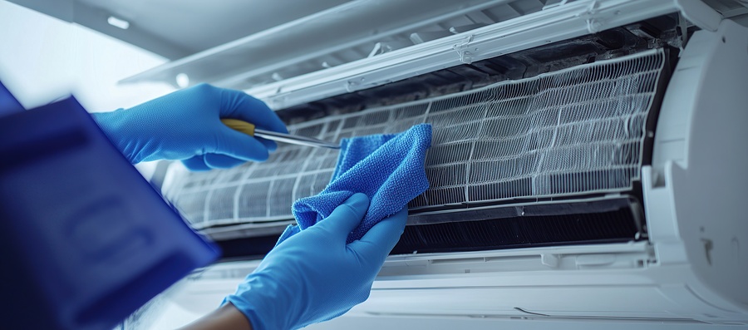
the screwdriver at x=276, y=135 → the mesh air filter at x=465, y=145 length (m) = 0.223
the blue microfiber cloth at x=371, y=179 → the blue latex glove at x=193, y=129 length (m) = 0.216
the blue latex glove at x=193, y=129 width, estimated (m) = 0.090
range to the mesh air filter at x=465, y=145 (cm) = 90.3
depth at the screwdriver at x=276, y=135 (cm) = 100.1
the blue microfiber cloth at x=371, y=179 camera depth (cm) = 91.5
